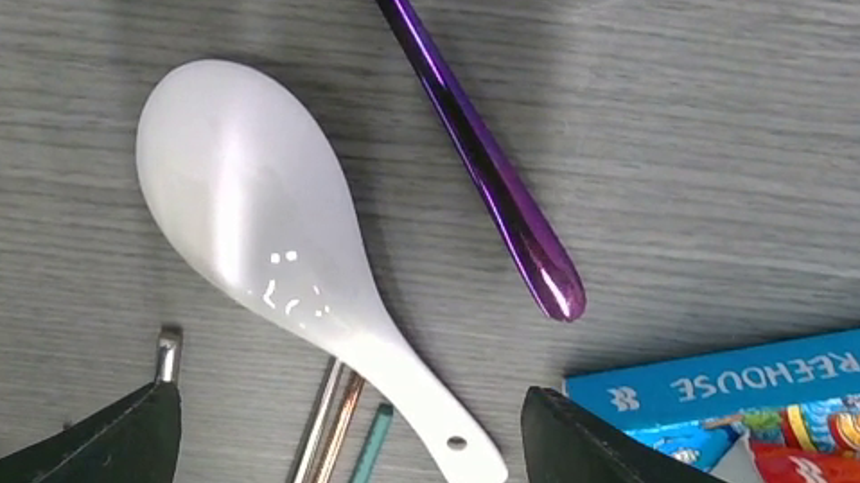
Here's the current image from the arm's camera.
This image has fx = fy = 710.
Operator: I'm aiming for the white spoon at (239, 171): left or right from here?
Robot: left
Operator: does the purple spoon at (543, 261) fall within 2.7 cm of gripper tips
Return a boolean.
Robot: false
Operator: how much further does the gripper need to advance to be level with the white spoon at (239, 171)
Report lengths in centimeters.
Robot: 2.8 cm
